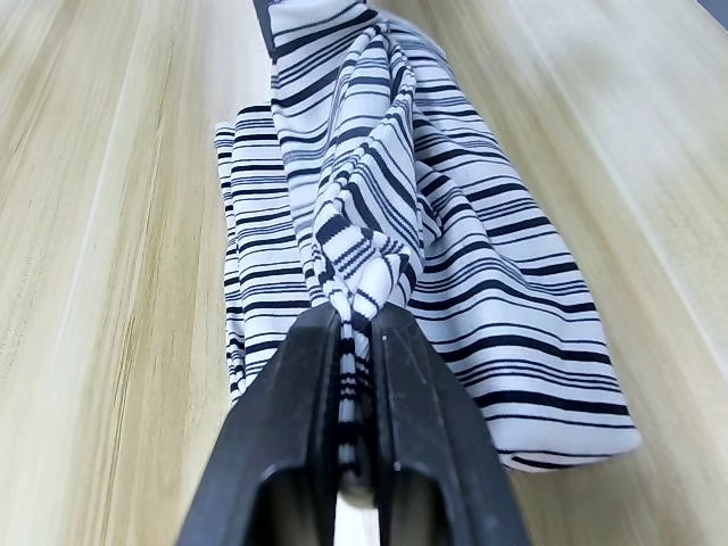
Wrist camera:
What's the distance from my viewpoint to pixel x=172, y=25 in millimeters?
320
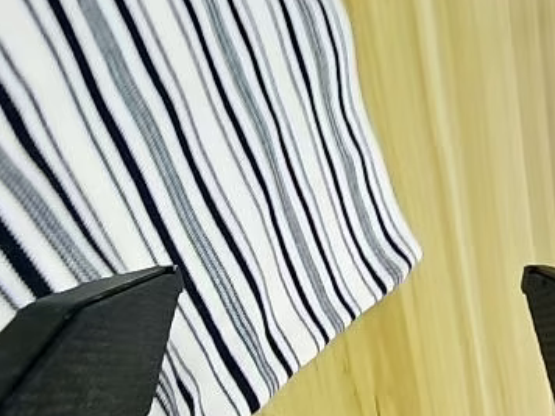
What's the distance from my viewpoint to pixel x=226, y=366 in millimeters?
135
